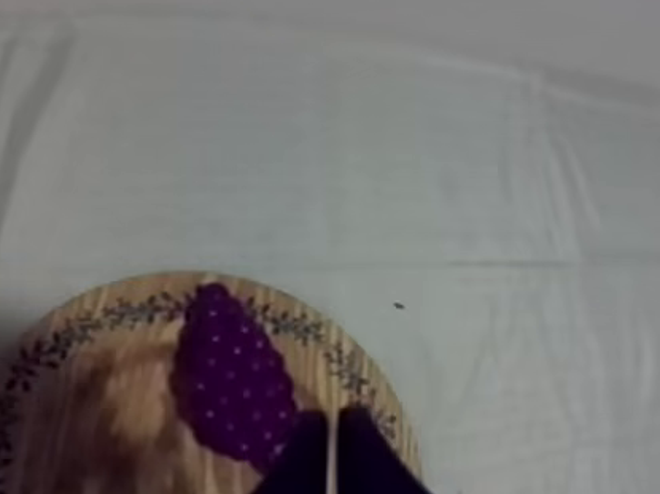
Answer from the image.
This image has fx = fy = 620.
If I'm looking through this camera, how far away is the spot at (31, 216)? -> 440 mm
The spot at (384, 84) and the grapes @ (232, 372): distance? -> 327 mm
board visible? -> yes
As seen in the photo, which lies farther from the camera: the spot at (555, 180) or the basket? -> I can't spot any basket.
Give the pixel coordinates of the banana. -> No banana in view, so I can't say.
